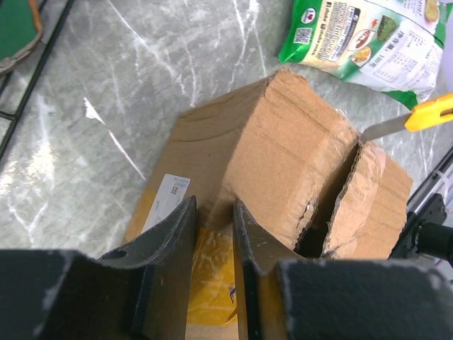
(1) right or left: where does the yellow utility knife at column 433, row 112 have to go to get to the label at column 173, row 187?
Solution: left
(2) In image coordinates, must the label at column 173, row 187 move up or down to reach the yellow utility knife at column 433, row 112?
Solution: up
